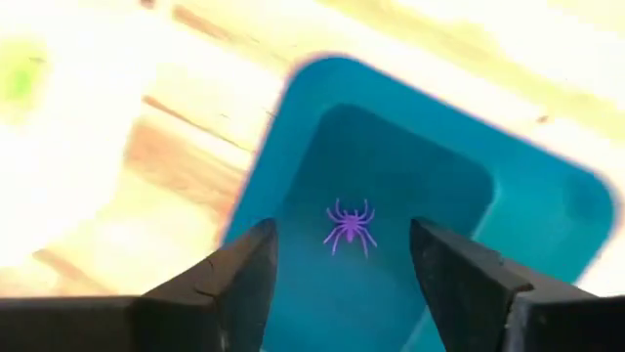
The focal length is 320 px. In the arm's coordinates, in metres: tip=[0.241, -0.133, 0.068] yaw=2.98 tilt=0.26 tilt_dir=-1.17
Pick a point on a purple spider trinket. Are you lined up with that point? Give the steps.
Purple spider trinket: at (349, 227)
Where the gripper would land: (355, 191)
Offset right in the image ≈ -0.004 m
Offset up in the image ≈ -0.021 m
Image right, in the arm's axes = (cos(yaw), sin(yaw)) = (cos(2.98), sin(2.98)) = (-0.987, 0.161)
Image up, in the arm's axes = (-sin(yaw), cos(yaw)) = (-0.161, -0.987)
Move = offset right × image right + offset up × image up = -0.004 × (-0.987, 0.161) + (-0.021) × (-0.161, -0.987) = (0.007, 0.020) m
Target = tip + move = (0.241, -0.133) + (0.007, 0.020) = (0.248, -0.113) m
Length of the move = √(0.007² + 0.020²) = 0.021 m
Lined up (within 0.02 m)? 0.021 ≥ 0.02, so no
